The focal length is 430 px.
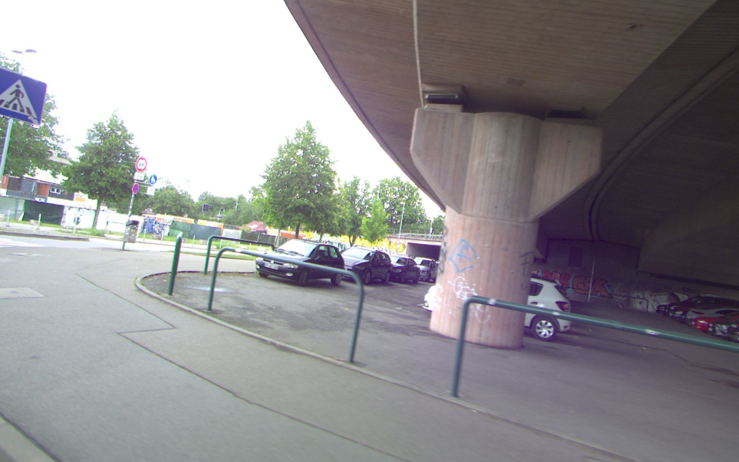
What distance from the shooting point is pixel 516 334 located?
8.45m

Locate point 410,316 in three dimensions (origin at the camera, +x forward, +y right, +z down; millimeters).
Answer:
(11114, 1064, 2146)

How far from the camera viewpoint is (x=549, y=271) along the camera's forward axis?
40904 mm

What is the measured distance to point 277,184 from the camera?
2874cm

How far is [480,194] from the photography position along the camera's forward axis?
337 inches

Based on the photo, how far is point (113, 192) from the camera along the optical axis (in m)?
36.9

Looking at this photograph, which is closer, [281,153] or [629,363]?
[629,363]

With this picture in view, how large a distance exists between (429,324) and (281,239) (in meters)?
56.6

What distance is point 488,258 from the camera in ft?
27.5

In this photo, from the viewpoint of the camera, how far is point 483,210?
849 cm

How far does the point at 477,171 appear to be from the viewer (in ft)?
28.4

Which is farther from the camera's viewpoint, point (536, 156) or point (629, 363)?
point (629, 363)

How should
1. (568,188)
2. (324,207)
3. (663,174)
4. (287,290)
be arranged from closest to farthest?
(568,188) < (287,290) < (663,174) < (324,207)

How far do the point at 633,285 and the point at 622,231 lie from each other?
27.4ft

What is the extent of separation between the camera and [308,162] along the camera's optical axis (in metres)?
29.2

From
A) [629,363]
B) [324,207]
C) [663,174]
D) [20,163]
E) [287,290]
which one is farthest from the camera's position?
[20,163]

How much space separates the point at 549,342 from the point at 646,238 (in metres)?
26.9

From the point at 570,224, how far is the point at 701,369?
24372mm

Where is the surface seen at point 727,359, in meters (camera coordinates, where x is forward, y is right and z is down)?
(12.98, 11.23, 3.88)

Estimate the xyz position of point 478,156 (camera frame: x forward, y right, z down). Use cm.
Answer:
(869, 223, -145)

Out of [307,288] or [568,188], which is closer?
[568,188]

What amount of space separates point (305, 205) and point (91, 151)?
20972mm

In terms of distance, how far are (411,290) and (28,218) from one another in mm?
34871
